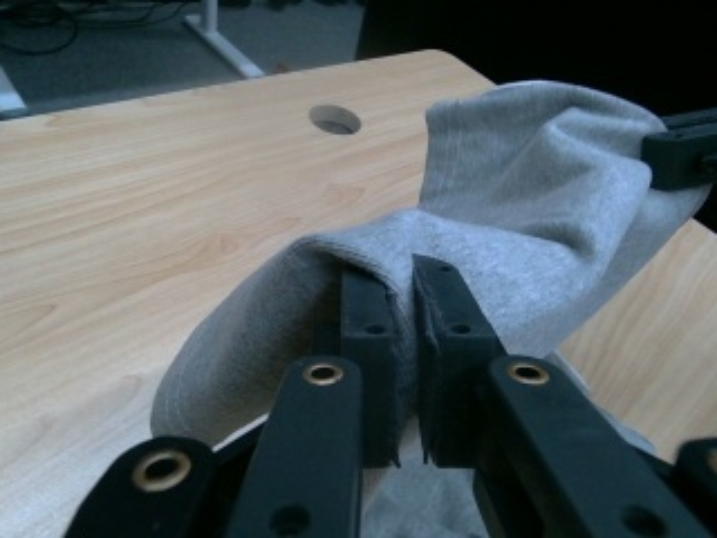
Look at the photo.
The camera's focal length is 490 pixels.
Give the depth of the surface at (408, 368) relative to the camera. Answer in a sentence. -> The camera is 0.089m from the surface at (408, 368).
Give the depth of the grey cloth at (547, 202) relative to the camera. Answer in a sentence. -> The camera is 0.180m from the grey cloth at (547, 202).
Give the depth of the surface at (615, 341) relative to the camera. Answer in a sentence. -> The camera is 0.347m from the surface at (615, 341).
Give the depth of the surface at (1, 45) relative to the camera. Answer in a sentence. -> The camera is 1.488m from the surface at (1, 45).
Give the depth of the surface at (86, 382) relative to the camera. Answer in a sentence. -> The camera is 0.236m from the surface at (86, 382).
